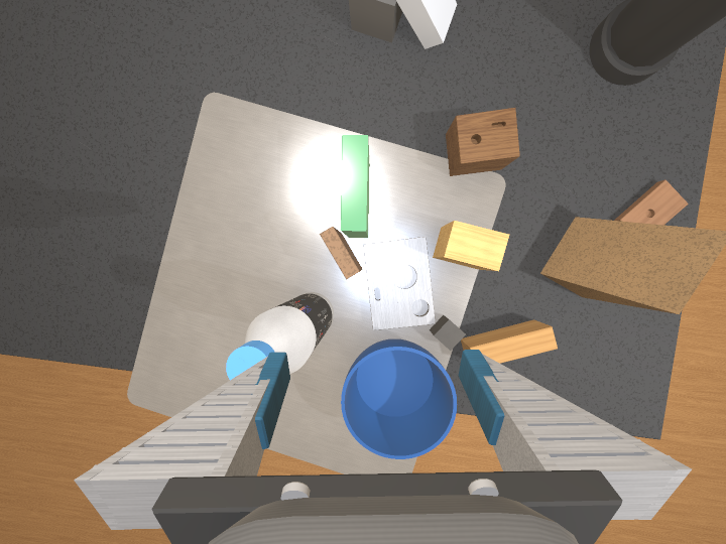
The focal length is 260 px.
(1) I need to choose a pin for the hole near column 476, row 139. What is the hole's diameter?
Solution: 0.011 m
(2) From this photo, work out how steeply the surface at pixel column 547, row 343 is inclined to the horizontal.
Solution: 0 degrees
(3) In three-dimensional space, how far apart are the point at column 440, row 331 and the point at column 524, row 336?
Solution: 0.096 m
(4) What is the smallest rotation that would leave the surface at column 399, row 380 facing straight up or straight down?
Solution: 0 degrees
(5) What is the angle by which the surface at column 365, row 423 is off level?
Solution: 81 degrees
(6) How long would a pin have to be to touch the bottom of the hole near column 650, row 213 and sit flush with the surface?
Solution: 0.004 m
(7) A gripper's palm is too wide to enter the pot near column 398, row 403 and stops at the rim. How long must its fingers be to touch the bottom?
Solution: 0.058 m
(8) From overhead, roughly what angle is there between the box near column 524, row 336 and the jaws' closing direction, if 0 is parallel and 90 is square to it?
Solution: 15 degrees
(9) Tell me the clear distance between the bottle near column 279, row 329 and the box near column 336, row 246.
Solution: 0.046 m
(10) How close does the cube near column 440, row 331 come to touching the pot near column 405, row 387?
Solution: 0.019 m
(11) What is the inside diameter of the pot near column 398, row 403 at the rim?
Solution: 0.118 m
